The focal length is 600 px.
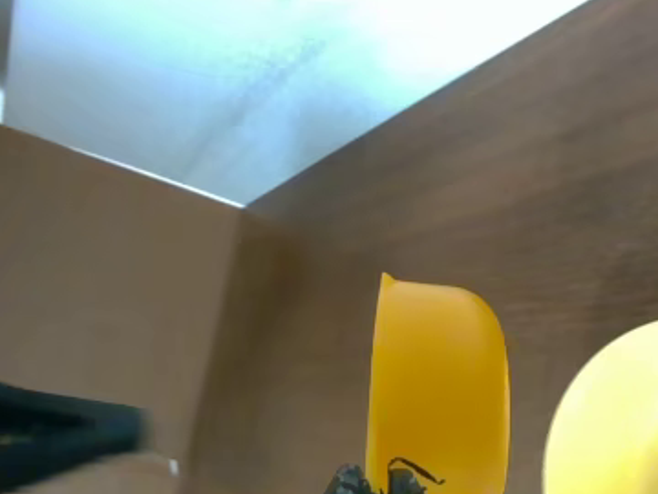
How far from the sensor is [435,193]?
1.743ft

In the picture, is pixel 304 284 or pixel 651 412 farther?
pixel 304 284

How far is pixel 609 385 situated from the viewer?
0.238 m

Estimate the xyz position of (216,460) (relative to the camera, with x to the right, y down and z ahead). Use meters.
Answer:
(-0.146, 0.281, 0.782)

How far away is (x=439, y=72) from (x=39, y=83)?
1.581 feet

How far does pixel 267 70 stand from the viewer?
24.19 inches

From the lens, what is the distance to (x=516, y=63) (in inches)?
19.20

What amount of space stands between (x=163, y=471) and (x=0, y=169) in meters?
0.477

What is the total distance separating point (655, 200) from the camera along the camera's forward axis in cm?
33.1

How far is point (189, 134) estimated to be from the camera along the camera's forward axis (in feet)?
2.588

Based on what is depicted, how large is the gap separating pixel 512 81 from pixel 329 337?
0.306 metres

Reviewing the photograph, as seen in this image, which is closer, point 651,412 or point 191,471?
point 651,412

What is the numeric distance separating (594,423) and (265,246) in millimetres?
656

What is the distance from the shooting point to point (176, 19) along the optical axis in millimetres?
568

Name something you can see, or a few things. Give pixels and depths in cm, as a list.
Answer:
- scoop (432,407): 10.3 cm

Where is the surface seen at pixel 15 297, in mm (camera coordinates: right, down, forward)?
(-418, 69, 831)

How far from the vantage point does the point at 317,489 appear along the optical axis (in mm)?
549

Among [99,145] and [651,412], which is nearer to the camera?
[651,412]
